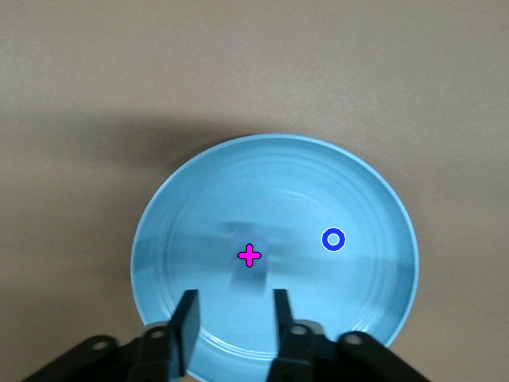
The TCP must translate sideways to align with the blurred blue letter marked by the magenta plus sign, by 0.6 cm right.
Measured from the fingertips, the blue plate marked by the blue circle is 9.4 cm away.
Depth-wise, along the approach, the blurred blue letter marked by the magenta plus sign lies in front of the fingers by 6.4 cm.
